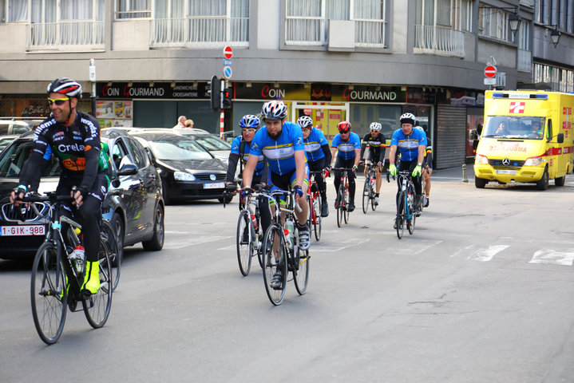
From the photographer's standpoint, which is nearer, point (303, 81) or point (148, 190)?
point (148, 190)

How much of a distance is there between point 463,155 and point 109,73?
15.7 meters

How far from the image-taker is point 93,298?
7660 mm

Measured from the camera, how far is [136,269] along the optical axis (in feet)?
36.9

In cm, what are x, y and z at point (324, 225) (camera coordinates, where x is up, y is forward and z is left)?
(-60, 1688, -66)

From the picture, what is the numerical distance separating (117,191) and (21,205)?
47.0 inches

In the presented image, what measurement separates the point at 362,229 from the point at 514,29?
27206 mm

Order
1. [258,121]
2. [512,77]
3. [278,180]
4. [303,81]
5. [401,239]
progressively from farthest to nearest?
[512,77], [303,81], [401,239], [258,121], [278,180]

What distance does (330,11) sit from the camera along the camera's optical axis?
1398 inches

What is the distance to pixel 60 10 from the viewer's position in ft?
126

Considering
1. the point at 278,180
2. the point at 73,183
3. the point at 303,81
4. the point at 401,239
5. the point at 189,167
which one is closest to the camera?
the point at 73,183

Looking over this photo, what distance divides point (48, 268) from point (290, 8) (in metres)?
29.2

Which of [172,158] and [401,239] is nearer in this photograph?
[401,239]

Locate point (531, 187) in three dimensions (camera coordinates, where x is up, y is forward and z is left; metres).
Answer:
(0.11, 29.36, -7.52)

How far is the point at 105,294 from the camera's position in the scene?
7797mm

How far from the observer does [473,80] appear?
40344 mm

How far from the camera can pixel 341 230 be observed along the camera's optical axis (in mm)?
15984

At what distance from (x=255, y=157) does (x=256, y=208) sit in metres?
1.22

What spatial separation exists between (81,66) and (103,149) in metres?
30.4

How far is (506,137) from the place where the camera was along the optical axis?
28.0m

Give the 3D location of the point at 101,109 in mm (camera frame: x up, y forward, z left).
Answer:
(3291, 38375, 7450)

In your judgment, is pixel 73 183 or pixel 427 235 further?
pixel 427 235

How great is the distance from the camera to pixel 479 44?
41625mm
